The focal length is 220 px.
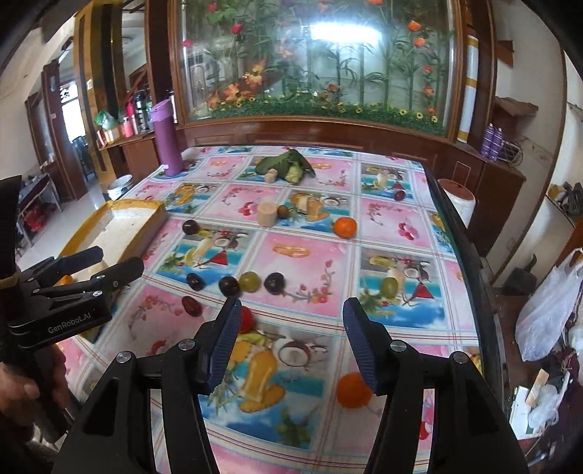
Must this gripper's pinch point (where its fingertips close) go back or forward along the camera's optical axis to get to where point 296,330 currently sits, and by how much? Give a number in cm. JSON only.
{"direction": "forward", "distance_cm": 10.1}

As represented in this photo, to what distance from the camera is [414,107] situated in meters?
0.995

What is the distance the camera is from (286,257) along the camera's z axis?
0.314 m

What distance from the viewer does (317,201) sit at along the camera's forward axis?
42.4cm

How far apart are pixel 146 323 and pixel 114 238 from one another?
0.245m

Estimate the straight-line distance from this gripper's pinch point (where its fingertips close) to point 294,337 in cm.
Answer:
11.5

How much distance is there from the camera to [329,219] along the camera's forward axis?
1.240 ft

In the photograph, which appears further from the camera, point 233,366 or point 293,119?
point 293,119

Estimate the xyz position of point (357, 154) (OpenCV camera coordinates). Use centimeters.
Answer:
(18.2, -23.8, 54.5)

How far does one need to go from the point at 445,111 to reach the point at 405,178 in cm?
101.0

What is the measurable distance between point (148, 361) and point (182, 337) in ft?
0.592

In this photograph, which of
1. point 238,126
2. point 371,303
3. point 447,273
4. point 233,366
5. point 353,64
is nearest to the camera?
point 233,366

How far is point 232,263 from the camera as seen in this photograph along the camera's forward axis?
1.007ft

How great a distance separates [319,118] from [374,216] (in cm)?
99.8

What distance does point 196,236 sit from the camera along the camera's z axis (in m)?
0.354

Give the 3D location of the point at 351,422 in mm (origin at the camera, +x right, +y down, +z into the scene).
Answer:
(57, 163, 150)

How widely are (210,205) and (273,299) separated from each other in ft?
0.840

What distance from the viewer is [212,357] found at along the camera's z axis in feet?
0.234

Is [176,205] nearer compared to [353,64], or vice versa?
[176,205]

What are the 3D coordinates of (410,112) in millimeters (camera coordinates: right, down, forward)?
(714, -774, 1018)

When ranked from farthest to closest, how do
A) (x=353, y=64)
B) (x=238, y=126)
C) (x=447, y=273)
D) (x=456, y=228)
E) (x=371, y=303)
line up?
(x=238, y=126) → (x=353, y=64) → (x=456, y=228) → (x=447, y=273) → (x=371, y=303)

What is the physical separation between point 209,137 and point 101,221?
1.192 metres

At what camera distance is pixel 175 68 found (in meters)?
1.020

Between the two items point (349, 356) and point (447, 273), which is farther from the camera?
point (447, 273)

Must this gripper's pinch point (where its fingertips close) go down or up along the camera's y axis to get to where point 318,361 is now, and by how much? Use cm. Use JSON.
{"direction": "down", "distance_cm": 8.3}

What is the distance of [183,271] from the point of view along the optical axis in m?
0.296

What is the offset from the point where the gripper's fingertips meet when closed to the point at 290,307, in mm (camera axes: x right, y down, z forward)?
(0, 38, 124)
